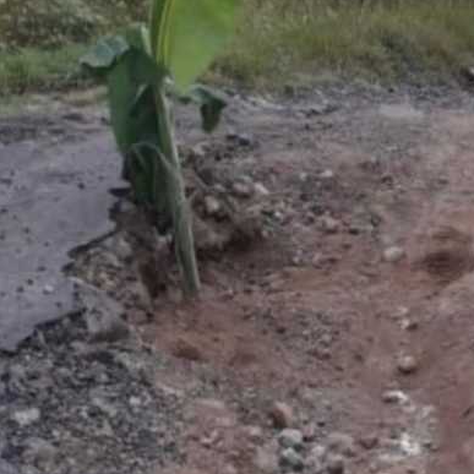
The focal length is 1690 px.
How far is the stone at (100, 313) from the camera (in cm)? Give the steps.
Edge pixels: (79, 278), (100, 341)
Actual span: about 23.1 cm
Span in the image = sqrt((100 - 79)^2 + (341 - 278)^2) = 66 px
Distance = focal length * actual span / span in the image = 1690 * 23.1 / 66 = 591.5 cm
